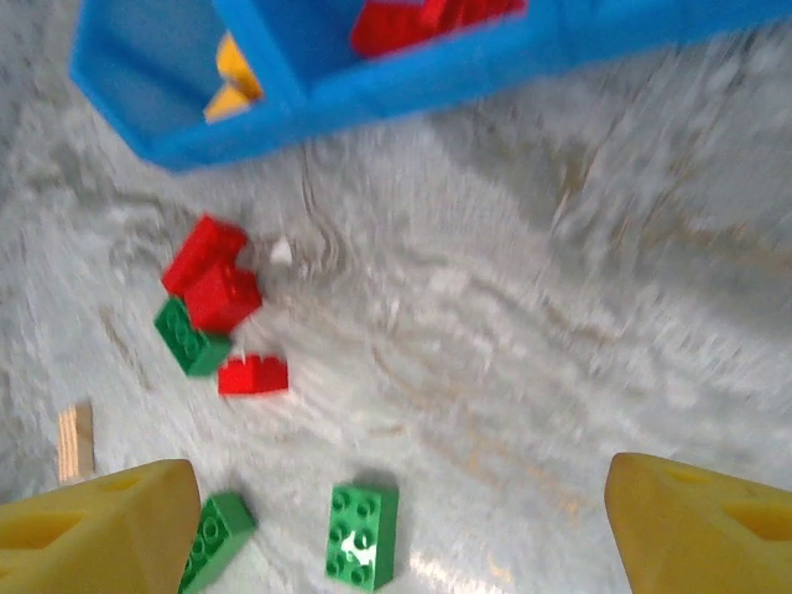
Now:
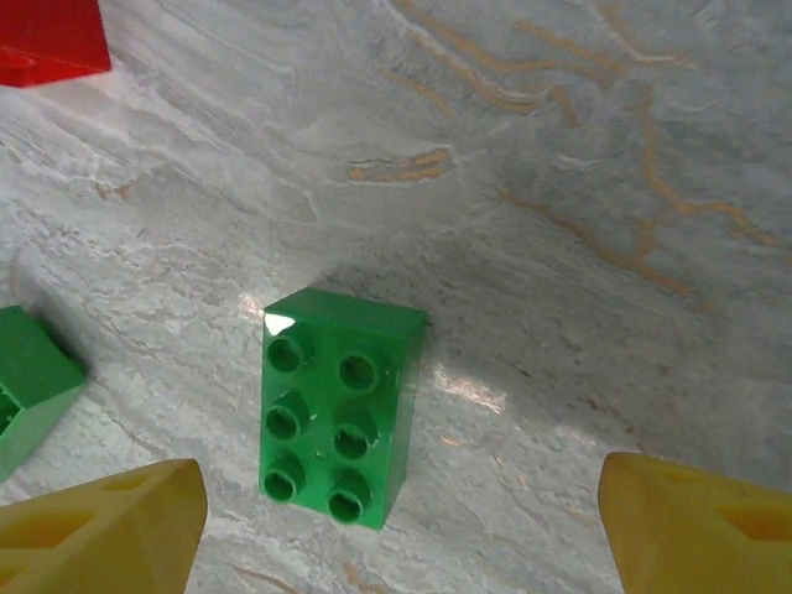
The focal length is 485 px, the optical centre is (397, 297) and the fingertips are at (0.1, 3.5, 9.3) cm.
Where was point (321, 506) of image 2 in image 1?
[348, 578]
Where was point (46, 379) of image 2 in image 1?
[240, 524]
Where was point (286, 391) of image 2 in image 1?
[337, 521]
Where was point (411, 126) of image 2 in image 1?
[391, 413]
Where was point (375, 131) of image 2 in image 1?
[379, 415]
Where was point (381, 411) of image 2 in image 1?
[372, 528]
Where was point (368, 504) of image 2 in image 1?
[366, 575]
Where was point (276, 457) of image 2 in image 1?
[331, 555]
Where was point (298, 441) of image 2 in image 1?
[340, 546]
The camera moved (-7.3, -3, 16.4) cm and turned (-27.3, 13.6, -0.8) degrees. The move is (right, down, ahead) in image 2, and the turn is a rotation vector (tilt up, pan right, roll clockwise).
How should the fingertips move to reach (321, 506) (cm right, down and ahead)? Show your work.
Match in image 1: (348, 578)
Lens distortion: small
With the camera's turn undone = (348, 578) rotated by (27.3, -13.6, 0.8) degrees = (238, 325)
Parallax in y = 325 - 506 = -181 px
Pixels from centre = 325 - 297 = 28 px
Depth = (focal length * move down - pixels from centre * move ahead) / parallax = (485 * (-3) - 28 * 16.4) / (-181) = (-1455 - 459.2) / (-181) = -1914.2 / (-181) = 10.6 cm
Right of the camera = (x - centre x) * depth / focal length = (321 - 397) * 10.6 / 485 = -1.7 cm
Down from the camera = (y - centre y) * depth / focal length = (506 - 297) * 10.6 / 485 = 4.6 cm
From the fingertips = (right, down, depth) - fingertips = (-1.7, 4.6, 10.6) - (0.1, 3.5, 9.3) = (-1.8, 1.1, 1.3) cm
If I closed now, would that point be between the fingertips? maybe
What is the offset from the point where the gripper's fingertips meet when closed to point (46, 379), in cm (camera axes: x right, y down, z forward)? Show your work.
Match in image 1: (240, 524)
Lens distortion: small
With the camera's turn undone = (240, 524) rotated by (27.3, -13.6, 0.8) degrees = (120, 284)
Parallax in y = 284 - 379 = -95 px
Pixels from centre = 284 - 297 = -13 px
Depth = (focal length * move down - pixels from centre * move ahead) / parallax = (485 * (-3) - (-13) * 16.4) / (-95) = (-1455 - (-213.2)) / (-95) = -1241.8 / (-95) = 13.1 cm
Right of the camera ≈ -9.6 cm
Down from the camera ≈ 2.3 cm
From the fingertips = (right, down, depth) - fingertips = (-9.6, 2.3, 13.1) - (0.1, 3.5, 9.3) = (-9.7, -1.2, 3.8) cm
If I closed now, would that point be between the fingertips? no
